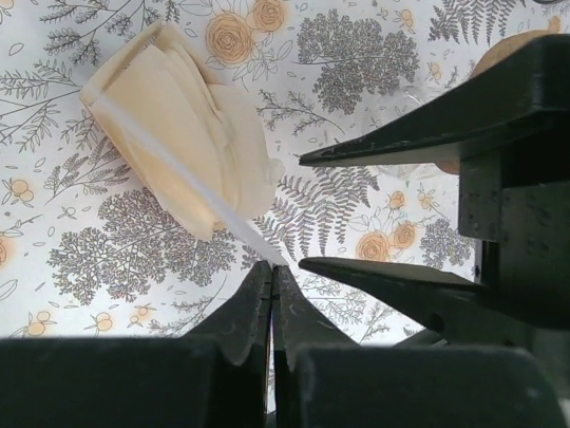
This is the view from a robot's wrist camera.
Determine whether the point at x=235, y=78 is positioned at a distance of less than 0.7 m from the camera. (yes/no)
yes
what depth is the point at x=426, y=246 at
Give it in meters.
Estimated at 0.446 m.
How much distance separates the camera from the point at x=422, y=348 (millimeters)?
Depth: 34 mm.
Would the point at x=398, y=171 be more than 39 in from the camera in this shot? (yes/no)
no
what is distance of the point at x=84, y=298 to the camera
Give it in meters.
About 0.312 m from the camera.
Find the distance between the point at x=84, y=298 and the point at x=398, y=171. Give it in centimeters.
Approximately 30.7 cm.
